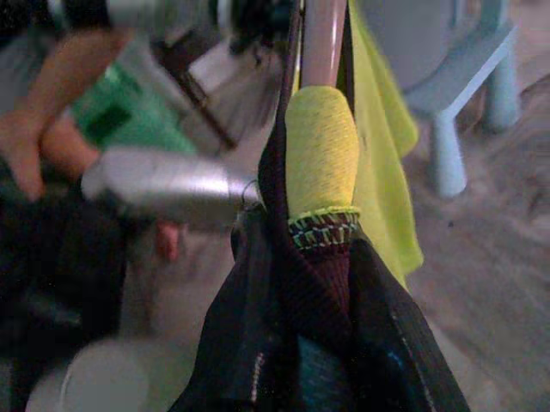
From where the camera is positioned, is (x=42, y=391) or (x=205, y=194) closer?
(x=42, y=391)

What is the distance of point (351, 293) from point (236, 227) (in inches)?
1.06

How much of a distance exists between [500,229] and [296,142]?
36.89 inches

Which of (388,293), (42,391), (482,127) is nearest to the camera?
(388,293)

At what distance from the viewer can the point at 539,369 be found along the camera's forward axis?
0.66 metres

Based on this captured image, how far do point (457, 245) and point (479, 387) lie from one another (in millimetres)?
314

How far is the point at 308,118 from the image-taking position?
2.79 inches

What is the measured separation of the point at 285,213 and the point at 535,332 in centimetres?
85.4

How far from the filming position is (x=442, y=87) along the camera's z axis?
76.5 cm

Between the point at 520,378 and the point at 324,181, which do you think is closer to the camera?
the point at 324,181

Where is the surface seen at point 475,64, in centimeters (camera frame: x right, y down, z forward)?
(44.4, -30.3, 76.1)

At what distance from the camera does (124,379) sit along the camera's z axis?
0.26 meters

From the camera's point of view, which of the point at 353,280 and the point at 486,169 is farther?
the point at 486,169

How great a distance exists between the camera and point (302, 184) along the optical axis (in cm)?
6.8

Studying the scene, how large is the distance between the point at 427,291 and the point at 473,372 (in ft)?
0.62

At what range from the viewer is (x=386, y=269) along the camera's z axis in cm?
6.6

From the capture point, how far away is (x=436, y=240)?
0.88m

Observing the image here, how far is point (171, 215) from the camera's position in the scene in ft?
1.35

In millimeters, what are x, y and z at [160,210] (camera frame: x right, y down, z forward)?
(-133, 10, 402)

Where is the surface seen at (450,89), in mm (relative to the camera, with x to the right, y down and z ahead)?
(385, -245, 754)

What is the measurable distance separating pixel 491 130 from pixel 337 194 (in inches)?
43.07

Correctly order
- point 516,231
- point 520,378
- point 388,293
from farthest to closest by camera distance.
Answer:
point 516,231 → point 520,378 → point 388,293

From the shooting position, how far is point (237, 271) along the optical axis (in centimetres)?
6.4
